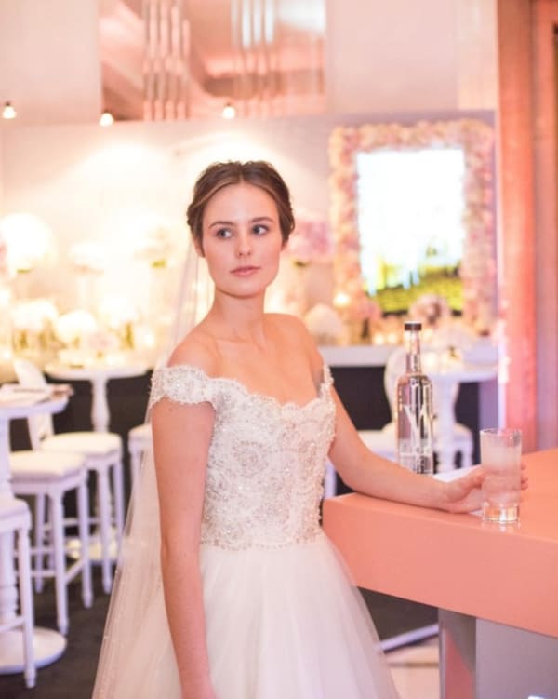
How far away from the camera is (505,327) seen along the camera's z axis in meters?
6.04

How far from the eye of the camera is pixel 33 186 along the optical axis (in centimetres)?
591

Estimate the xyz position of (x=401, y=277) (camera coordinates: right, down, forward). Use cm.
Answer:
(65, -38, 559)

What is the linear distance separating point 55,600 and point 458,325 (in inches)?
96.6

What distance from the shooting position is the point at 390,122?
5.63 metres

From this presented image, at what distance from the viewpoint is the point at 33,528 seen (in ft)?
17.4

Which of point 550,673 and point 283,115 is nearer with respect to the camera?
point 550,673

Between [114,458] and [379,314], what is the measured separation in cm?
162

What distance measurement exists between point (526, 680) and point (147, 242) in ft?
14.3

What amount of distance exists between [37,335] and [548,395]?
2.96m

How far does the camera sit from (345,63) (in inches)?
238

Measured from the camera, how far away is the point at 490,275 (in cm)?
552

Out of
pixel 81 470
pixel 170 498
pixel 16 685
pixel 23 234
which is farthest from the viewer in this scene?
pixel 23 234

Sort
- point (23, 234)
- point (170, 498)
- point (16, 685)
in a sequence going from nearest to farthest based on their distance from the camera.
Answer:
point (170, 498)
point (16, 685)
point (23, 234)

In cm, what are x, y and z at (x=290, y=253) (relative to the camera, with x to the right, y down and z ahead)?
(6, -51, 561)

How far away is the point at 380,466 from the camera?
1.91m

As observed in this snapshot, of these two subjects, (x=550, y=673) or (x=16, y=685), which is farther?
(x=16, y=685)

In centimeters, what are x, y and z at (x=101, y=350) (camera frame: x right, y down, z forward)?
(-93, 0, 548)

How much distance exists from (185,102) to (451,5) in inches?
63.6

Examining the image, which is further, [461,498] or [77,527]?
[77,527]

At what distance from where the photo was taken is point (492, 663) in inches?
66.4

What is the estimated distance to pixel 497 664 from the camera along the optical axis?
1.69m

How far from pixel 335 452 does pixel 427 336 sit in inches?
140
